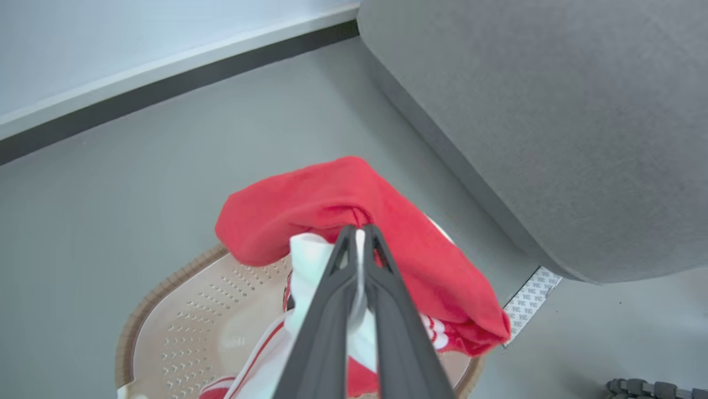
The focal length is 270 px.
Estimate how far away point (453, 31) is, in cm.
29.9
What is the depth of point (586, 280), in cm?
34.3
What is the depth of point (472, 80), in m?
0.31
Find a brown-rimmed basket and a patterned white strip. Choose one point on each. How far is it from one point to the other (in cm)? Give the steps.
Brown-rimmed basket: at (182, 310), depth ≈ 25.9 cm
Patterned white strip: at (528, 301), depth ≈ 45.2 cm
Gap in the image plane ≈ 46.9 cm
Depth gap = 45.2 − 25.9 = 19.3 cm
Straight-line distance = √(gap in the image plane² + depth gap²) = √(46.9² + 19.3²) = 50.7 cm
